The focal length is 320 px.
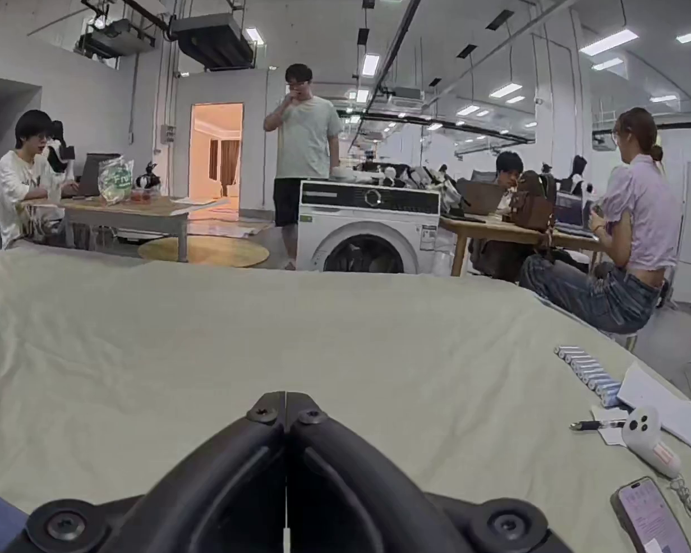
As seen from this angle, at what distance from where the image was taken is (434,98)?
721.3cm

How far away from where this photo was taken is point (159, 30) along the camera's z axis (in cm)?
403.1

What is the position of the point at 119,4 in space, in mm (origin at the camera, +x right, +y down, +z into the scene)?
(-3469, -4525, 2964)

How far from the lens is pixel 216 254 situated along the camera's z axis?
167.0cm

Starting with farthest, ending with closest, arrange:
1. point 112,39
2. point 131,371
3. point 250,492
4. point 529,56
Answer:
1. point 529,56
2. point 112,39
3. point 131,371
4. point 250,492

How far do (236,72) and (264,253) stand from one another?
532.6 cm

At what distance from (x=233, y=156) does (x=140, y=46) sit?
117.85 inches

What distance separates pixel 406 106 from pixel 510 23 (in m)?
3.523

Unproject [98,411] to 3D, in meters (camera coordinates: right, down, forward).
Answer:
(-0.285, 0.171, 0.282)

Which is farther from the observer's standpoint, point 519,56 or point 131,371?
point 519,56

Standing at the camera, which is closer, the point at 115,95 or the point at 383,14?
the point at 115,95

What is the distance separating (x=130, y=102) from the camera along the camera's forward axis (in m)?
4.454

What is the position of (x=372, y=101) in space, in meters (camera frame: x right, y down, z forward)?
(0.797, -4.248, 7.108)

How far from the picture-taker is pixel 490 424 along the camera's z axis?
14.60 inches

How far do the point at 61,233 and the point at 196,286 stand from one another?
1243 mm

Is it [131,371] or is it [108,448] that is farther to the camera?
[131,371]

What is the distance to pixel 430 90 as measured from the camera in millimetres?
7372

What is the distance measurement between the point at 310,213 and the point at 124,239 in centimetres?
336.4

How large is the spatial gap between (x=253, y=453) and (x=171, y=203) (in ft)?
4.264

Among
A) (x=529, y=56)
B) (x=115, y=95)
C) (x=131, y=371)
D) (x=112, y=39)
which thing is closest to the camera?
(x=131, y=371)

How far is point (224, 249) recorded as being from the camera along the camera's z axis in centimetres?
180.2

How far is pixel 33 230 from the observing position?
1.105 metres

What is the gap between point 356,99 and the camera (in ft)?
23.528
